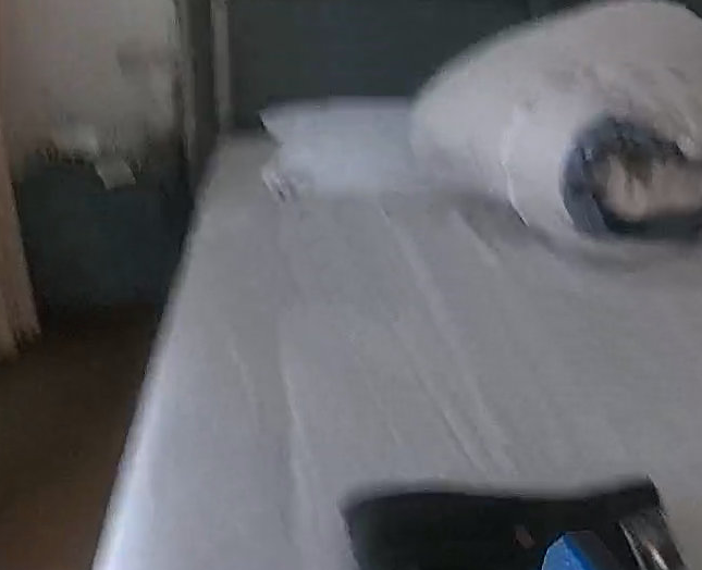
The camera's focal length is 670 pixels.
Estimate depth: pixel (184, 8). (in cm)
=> Depth: 173.2 cm.
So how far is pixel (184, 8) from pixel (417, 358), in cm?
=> 137.5 cm
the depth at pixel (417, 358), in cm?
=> 79.6 cm.
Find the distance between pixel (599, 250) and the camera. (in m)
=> It's roughly 1.039 m from the lens.
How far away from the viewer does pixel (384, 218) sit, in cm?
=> About 124.6 cm from the camera.
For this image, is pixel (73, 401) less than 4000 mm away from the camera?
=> Yes.
